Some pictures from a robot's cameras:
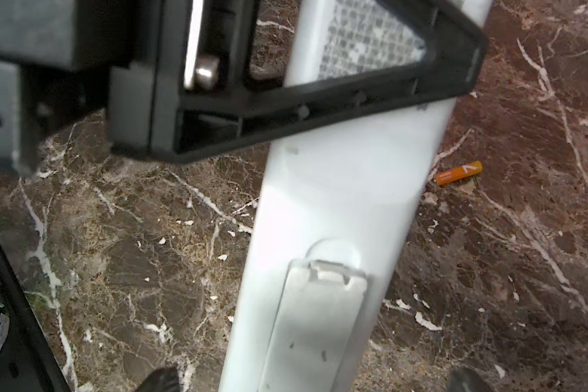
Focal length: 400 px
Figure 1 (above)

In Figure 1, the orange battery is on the right.
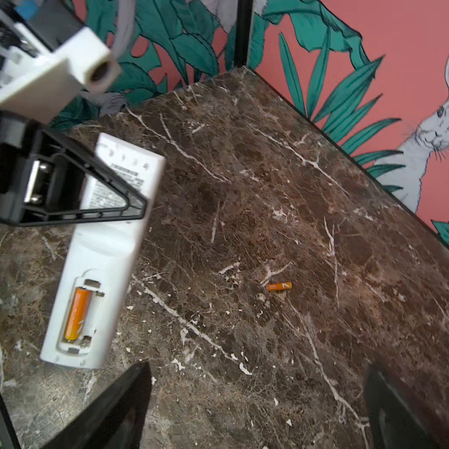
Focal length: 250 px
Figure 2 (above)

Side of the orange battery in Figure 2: left.
